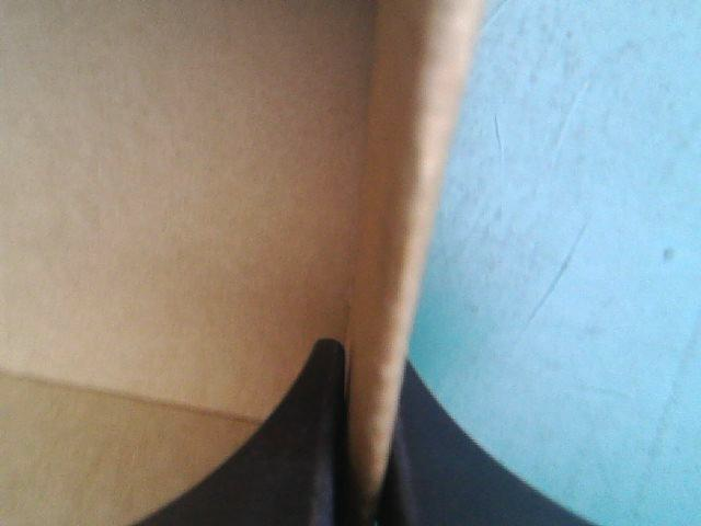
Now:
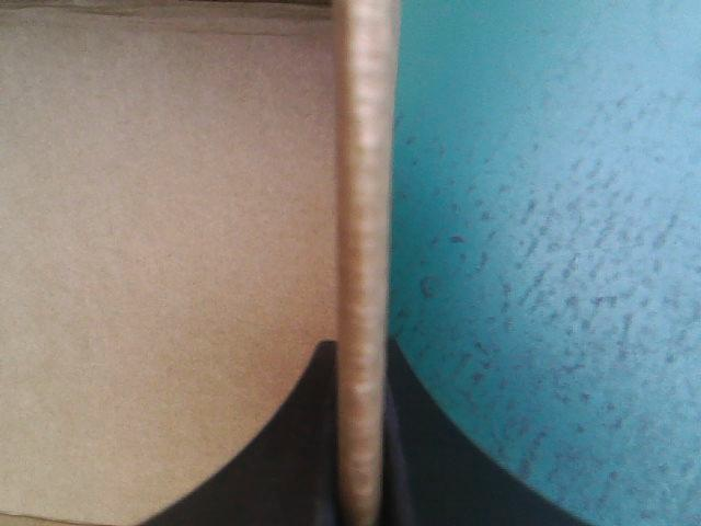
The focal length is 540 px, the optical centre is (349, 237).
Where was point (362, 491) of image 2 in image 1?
moved
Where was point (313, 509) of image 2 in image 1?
on the gripper
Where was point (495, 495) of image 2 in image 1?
on the gripper
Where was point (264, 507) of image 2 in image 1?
on the gripper
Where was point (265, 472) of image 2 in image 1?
on the gripper
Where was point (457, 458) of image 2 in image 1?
on the gripper
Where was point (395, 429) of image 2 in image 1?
on the gripper
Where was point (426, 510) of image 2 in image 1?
on the gripper
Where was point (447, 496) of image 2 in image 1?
on the gripper
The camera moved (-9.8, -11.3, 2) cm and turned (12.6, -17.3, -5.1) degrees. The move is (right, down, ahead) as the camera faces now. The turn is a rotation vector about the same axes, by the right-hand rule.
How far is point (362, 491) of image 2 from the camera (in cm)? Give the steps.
Same point in image 1: it moved, so can't triangulate
Depth ≈ 8.0 cm
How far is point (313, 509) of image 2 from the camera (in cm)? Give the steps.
Same point in image 1: it moves with the camera, so can't triangulate
Depth ≈ 6.2 cm
